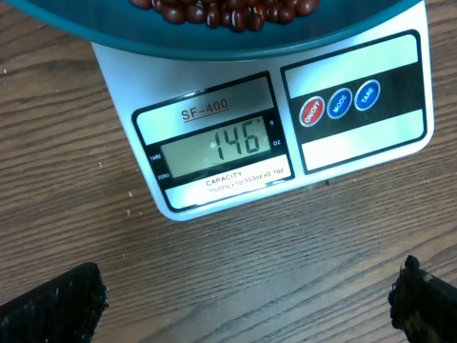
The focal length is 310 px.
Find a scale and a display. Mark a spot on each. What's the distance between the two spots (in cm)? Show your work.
Scale: pixel (247, 129), depth ≈ 15.4 cm
Display: pixel (233, 142), depth ≈ 15.5 cm
Offset in the image plane ≈ 0.9 cm
Depth offset = 15.5 − 15.4 = 0.1 cm
Straight-line distance = √(offset in the image plane² + depth offset²) = √(0.9² + 0.1²) = 0.9 cm
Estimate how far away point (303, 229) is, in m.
0.19
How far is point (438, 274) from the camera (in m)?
0.20
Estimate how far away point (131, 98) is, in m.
0.14
